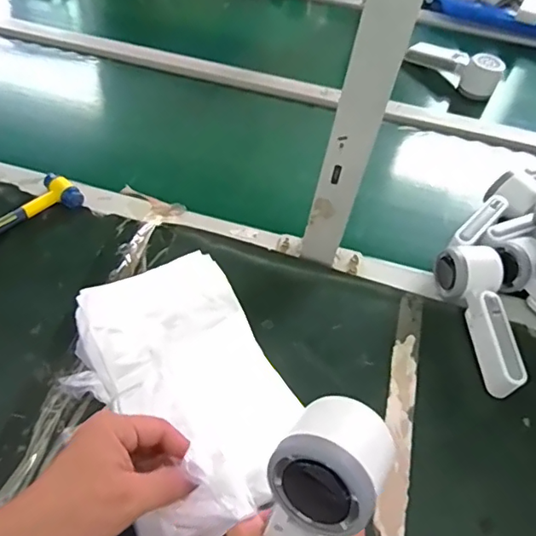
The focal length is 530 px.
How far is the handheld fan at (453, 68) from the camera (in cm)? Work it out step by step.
Edges: (410, 46), (492, 95)
True size ≈ 16.1 cm
Size in pixels = sqrt((492 - 410)^2 + (95 - 46)^2) = 96 px
Depth = focal length * true size / size in pixels = 530 * 16.1 / 96 = 88.9 cm
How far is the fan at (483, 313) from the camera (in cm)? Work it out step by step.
Edges: (463, 246), (497, 398)
True size ≈ 16.7 cm
Size in pixels = sqrt((497 - 463)^2 + (398 - 246)^2) = 156 px
Depth = focal length * true size / size in pixels = 530 * 16.7 / 156 = 56.7 cm
